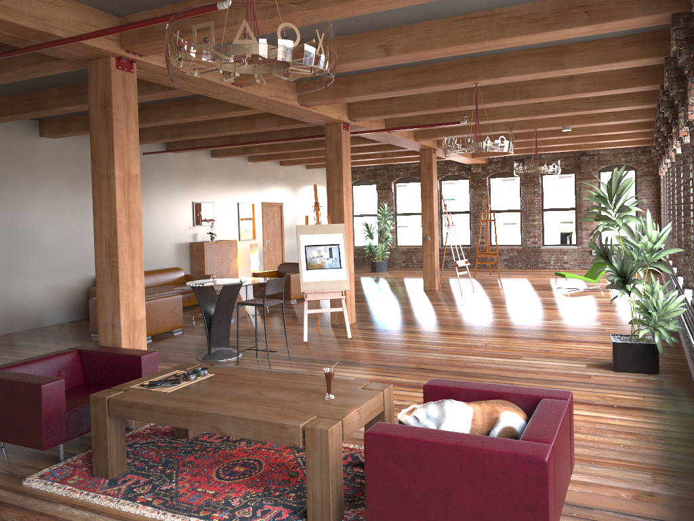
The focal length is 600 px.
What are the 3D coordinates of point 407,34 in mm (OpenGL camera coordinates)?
(554, 1812, -5487)

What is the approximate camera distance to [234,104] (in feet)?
26.7

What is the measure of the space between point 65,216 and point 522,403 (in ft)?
29.8

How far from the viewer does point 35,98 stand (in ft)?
25.3

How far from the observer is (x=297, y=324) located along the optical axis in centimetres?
939

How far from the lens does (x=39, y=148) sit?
9.89 m

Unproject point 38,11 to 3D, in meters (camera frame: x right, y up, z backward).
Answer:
(-2.25, 1.61, -4.39)

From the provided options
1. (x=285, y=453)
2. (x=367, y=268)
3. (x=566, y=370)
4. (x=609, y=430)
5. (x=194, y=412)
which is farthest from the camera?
(x=367, y=268)

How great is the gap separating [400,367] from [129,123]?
370 centimetres

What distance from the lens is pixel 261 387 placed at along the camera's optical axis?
3.92 m

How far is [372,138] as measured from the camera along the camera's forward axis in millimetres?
10933

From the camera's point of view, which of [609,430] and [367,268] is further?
[367,268]

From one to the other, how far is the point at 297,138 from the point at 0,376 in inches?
270

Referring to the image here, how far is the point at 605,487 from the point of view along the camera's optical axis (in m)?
3.56

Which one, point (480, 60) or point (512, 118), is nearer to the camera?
point (480, 60)

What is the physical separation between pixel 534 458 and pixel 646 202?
48.7 feet

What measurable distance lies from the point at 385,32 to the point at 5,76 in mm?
3730

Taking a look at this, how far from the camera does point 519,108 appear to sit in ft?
30.6

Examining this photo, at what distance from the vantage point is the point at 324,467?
10.3 feet

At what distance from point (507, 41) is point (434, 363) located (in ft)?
11.4

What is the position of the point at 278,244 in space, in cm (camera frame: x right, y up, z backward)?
(-188, -32, -1637)

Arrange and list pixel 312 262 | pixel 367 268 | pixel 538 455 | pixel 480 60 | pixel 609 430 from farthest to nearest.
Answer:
pixel 367 268 → pixel 312 262 → pixel 480 60 → pixel 609 430 → pixel 538 455

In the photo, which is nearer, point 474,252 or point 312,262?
point 312,262
